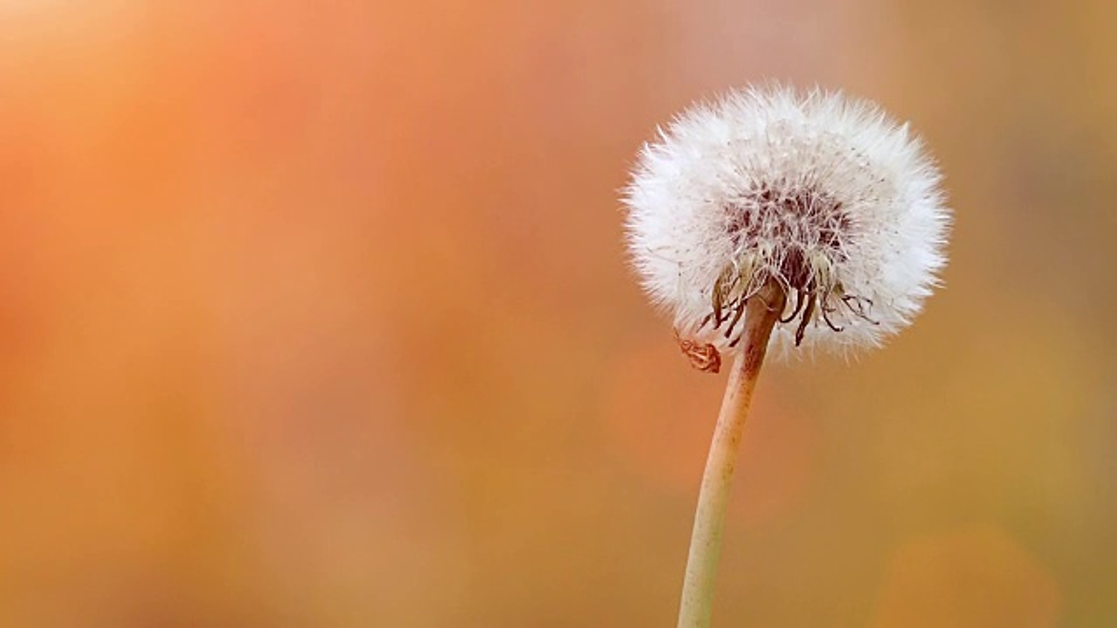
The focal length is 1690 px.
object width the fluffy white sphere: 4.2 cm
